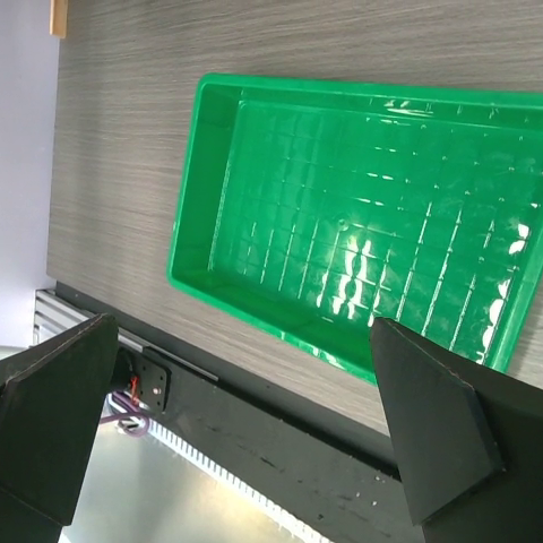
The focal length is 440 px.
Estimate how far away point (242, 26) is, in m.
0.525
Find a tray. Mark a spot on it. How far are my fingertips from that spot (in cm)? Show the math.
Where the fingertips would meet: pixel (241, 324), depth: about 14.9 cm
Tray: pixel (344, 204), depth: about 45.4 cm
Ahead = object depth - fingertip depth = 45.4 - 14.9 = 30.5 cm
Right of the fingertips: about 10.0 cm
Down from the fingertips: about -8.6 cm
Straight-line distance = sqrt(ahead^2 + right^2 + down^2) = sqrt(30.5^2 + 10.0^2 + (-8.6)^2) = 33.2 cm
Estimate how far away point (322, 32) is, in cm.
46.0
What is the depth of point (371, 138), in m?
0.431
